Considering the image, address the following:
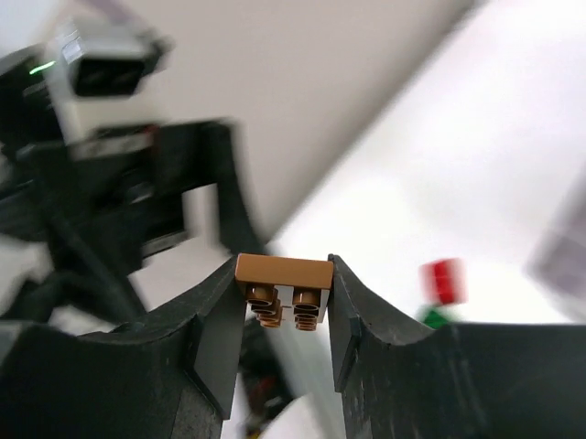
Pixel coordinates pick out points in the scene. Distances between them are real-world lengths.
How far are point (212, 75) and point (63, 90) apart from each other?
0.500 metres

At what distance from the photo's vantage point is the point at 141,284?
818mm

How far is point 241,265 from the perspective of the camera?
123 mm

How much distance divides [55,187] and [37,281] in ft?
0.228

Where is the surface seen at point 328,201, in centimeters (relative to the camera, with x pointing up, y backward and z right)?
(3.1, -73.7, 5.5)

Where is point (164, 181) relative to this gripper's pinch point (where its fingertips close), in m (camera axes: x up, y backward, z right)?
(0.044, -0.103, -0.090)

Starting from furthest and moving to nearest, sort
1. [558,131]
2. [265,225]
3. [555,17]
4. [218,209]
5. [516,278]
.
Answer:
[265,225]
[555,17]
[558,131]
[516,278]
[218,209]

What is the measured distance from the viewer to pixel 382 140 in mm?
714

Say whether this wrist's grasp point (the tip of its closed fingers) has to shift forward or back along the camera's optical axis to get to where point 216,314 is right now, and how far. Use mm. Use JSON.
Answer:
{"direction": "back", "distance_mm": 55}

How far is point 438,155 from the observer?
1.943 ft

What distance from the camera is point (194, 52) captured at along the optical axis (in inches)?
25.46

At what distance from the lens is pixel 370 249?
0.595m

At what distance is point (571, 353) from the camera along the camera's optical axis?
32mm

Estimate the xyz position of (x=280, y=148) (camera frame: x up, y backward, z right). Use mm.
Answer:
(149, -783, -45)

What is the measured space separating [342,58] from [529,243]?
516 millimetres

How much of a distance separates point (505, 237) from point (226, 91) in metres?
0.543

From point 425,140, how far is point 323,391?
0.447 metres

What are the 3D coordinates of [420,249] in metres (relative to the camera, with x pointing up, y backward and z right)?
(-0.048, -0.527, 0.176)

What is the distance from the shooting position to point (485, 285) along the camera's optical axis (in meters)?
0.436

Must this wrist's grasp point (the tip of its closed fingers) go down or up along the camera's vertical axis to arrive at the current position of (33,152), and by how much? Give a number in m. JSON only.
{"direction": "up", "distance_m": 0.052}

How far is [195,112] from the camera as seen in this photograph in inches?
27.28

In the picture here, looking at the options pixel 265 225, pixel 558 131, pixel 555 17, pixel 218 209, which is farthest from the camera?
pixel 265 225

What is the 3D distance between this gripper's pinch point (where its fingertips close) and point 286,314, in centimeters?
2.3

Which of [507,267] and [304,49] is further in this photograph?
[304,49]

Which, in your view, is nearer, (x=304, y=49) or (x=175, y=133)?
(x=175, y=133)

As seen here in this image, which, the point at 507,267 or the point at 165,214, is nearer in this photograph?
the point at 165,214

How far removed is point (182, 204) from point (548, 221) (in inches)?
16.22
